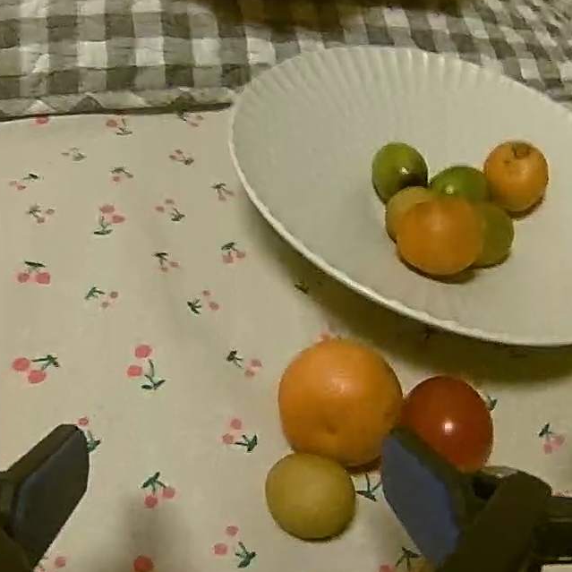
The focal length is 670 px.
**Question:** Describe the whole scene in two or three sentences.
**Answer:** A large white dish with ribbed sides holds a cluster of small green, yellowish and orange fruits. In front of it, an orange fruit, a red tomato-like one and a yellow-green one sit on a pale cloth printed with cherries. Dark gripper fingers reach in from the bottom, and a checked quilted cloth lies at the back.

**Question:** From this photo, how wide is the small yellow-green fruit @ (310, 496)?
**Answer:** 1.1in

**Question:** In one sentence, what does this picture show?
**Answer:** It shows a gripper approaching a few round fruits on a patterned tablecloth, beside a pale dish with more fruits in it.

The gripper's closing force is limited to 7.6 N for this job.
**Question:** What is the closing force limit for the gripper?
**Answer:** The gripper's closing force is limited to 7.6 N.

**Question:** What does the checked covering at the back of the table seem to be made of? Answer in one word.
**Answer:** Fabric

